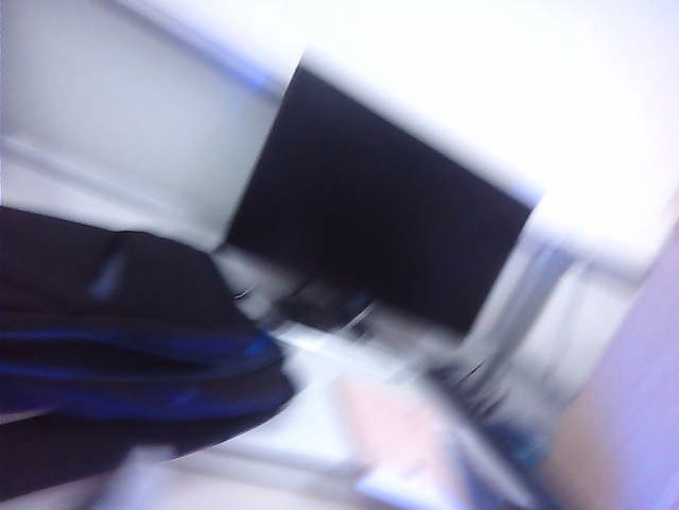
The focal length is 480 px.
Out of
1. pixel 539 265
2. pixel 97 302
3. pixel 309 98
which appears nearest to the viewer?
pixel 97 302

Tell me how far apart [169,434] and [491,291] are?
2.327 feet

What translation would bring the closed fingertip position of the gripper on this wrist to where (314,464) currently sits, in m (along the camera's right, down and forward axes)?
(-0.027, 0.187, 0.426)

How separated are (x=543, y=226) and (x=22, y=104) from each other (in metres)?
1.00

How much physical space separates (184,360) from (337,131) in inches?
19.01

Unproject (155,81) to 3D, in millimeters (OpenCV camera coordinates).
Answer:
(-314, -284, 787)

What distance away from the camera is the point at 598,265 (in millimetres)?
1147

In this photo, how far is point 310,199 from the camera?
0.80 metres

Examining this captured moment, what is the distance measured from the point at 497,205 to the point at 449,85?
9.70 inches

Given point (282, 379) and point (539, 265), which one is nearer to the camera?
point (282, 379)

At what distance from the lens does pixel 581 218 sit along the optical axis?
3.610 ft

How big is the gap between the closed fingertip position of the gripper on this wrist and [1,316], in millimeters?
328

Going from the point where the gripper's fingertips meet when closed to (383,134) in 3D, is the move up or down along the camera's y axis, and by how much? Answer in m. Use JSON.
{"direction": "up", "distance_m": 0.242}

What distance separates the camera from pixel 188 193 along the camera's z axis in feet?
2.82

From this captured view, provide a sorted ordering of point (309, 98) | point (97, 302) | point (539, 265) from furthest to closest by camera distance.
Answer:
1. point (539, 265)
2. point (309, 98)
3. point (97, 302)

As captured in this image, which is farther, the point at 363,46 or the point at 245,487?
the point at 363,46

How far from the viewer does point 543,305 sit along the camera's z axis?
1.15 m

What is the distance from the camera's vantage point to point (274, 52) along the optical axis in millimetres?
825

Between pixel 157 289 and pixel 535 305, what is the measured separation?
924 millimetres

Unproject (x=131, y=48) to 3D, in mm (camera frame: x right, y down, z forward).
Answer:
(-341, -326, 760)

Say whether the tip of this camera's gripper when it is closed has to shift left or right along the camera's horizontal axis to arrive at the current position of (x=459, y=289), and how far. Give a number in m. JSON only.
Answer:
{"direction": "right", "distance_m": 0.225}

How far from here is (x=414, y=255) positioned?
885 mm

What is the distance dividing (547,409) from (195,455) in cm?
92.4

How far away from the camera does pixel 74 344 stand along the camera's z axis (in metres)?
0.36

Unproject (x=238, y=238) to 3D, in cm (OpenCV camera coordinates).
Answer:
(-17.9, -2.9, 78.0)

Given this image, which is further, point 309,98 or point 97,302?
point 309,98

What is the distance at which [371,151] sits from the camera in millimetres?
807
